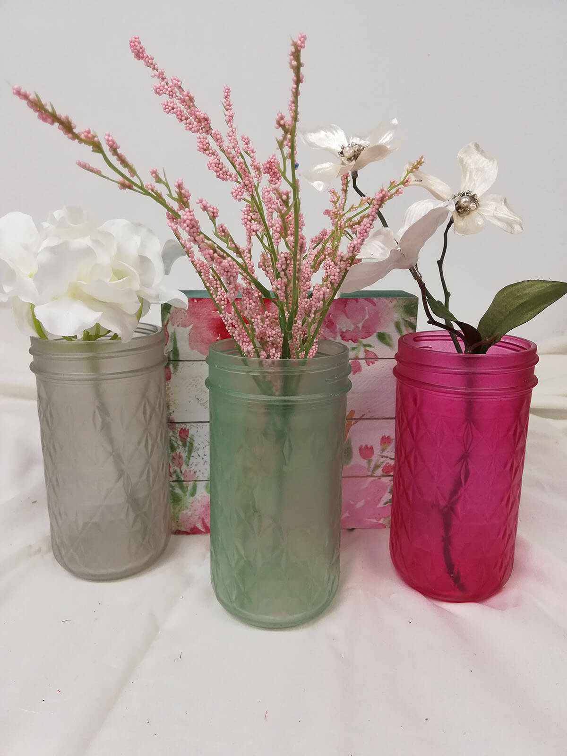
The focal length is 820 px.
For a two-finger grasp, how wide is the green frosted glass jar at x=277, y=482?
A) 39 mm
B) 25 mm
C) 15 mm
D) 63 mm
D) 63 mm
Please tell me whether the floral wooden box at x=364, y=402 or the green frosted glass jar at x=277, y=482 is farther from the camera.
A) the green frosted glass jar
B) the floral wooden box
B) the floral wooden box
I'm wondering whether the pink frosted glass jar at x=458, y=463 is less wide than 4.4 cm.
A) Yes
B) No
B) No
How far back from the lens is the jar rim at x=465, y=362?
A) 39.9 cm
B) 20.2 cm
A) 39.9 cm
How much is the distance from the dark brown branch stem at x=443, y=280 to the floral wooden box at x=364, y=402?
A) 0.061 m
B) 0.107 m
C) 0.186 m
B) 0.107 m
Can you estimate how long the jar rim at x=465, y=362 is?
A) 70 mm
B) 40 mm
A) 70 mm
